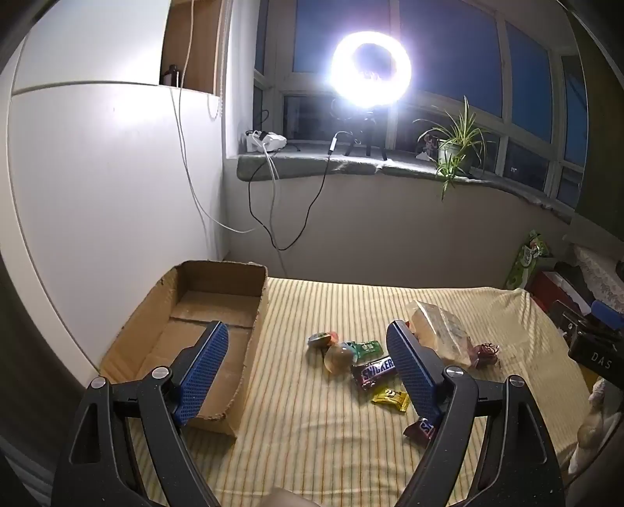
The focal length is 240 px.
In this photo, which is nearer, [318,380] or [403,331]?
[403,331]

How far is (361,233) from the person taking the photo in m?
0.75

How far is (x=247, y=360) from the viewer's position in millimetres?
232

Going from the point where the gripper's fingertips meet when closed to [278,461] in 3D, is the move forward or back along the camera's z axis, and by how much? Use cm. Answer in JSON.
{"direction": "forward", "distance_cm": 4.5}

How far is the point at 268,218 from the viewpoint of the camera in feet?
2.44

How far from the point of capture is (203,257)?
2.024 feet

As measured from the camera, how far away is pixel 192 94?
0.42 metres

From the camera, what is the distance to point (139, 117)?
278 millimetres

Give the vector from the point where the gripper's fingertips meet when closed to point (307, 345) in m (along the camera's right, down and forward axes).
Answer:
(0.000, 0.086, 0.192)

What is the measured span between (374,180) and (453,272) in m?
0.48

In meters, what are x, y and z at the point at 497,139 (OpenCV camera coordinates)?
(1.380, -0.870, 1.169)

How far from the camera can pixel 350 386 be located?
26.5 centimetres

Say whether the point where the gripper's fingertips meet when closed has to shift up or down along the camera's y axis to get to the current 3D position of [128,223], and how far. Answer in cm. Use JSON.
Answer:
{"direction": "up", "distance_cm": 9.5}

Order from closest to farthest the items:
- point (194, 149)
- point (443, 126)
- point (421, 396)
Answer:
point (421, 396) → point (194, 149) → point (443, 126)

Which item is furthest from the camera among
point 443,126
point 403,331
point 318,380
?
point 443,126

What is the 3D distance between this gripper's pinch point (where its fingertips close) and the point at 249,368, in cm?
16.5

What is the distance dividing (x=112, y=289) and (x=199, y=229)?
32.9cm

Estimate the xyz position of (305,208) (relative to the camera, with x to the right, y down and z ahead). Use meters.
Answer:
(-0.006, -0.155, 0.724)

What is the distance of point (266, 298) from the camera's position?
36.8 cm

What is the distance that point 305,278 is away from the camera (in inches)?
33.17

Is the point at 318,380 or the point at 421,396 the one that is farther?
the point at 318,380

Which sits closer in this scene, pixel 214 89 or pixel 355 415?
pixel 355 415

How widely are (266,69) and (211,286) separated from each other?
133.1 cm

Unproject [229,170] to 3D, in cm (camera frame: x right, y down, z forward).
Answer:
(-24.1, -27.5, 68.0)

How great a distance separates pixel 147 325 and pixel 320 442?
27.7cm

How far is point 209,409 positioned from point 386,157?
839 millimetres

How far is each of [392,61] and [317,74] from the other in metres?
0.69
